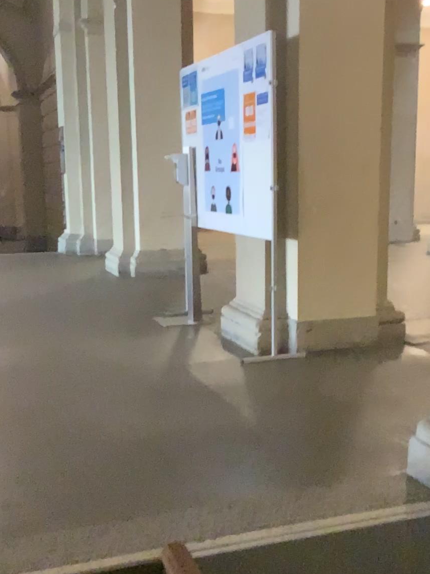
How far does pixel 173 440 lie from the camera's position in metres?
3.46

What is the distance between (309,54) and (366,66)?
15.8 inches

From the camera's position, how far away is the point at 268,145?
15.6 ft

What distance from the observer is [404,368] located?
4.62m

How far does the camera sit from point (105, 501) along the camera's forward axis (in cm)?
282

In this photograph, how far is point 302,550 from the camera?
2423mm

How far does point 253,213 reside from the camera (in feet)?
15.9

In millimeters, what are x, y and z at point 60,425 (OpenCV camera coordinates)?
(-706, 634, 3693)

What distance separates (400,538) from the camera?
2501 millimetres

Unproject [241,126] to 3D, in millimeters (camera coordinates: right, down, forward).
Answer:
(162, -955, 4798)

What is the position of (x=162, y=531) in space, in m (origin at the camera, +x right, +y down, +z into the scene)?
(-0.17, 0.78, 2.55)

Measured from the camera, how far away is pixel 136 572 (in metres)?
2.38

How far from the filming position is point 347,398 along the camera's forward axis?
4.06 meters
